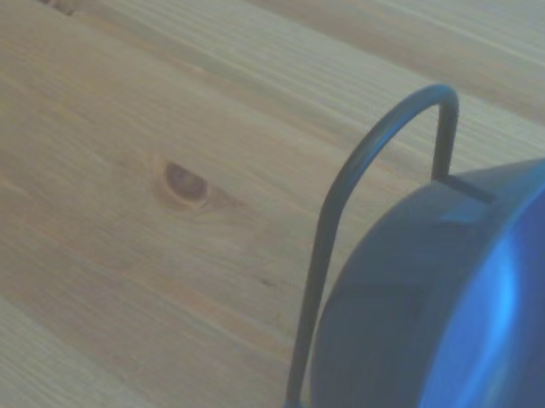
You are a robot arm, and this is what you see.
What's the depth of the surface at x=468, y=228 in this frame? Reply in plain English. Roughly 15.4 cm from the viewpoint.
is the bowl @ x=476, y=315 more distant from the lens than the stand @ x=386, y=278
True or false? True
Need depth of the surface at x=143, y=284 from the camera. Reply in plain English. Roughly 28.1 cm from the viewpoint.
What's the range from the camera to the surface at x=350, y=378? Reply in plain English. The surface at x=350, y=378 sits about 16.1 cm away.
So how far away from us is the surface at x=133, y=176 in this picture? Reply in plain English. Close to 31.1 cm.
